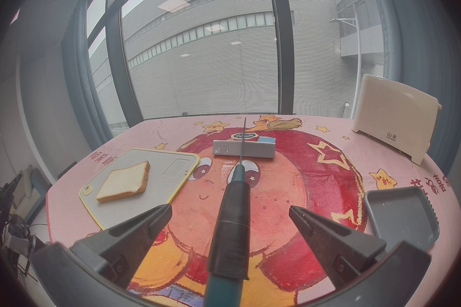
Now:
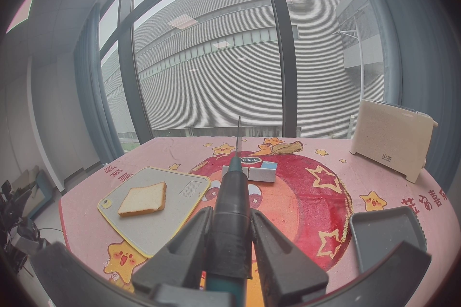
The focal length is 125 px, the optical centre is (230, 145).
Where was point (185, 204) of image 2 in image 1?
[169, 184]
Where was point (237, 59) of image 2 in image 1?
[231, 44]
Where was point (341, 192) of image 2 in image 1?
[349, 168]
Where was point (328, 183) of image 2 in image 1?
[334, 158]
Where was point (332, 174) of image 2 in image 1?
[337, 150]
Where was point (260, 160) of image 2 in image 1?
[256, 136]
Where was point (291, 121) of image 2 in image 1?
[287, 107]
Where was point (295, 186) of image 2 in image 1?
[298, 161]
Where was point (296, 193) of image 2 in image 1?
[300, 169]
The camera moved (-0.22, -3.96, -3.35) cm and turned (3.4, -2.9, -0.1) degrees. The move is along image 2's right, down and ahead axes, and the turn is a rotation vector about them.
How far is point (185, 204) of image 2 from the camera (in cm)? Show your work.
Same point in image 1: (169, 184)
Lens distortion: too large to triangulate
Depth by eye ≈ 21.5 cm
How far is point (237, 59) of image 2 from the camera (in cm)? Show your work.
Same point in image 1: (231, 44)
Lens distortion: too large to triangulate
Depth by eye ≈ 75.2 cm
